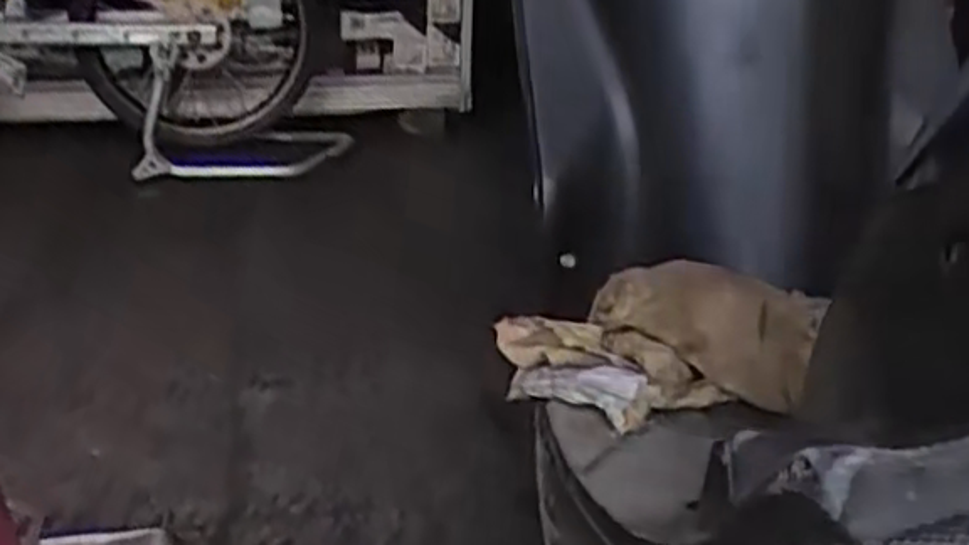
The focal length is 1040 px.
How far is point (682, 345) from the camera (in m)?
0.653
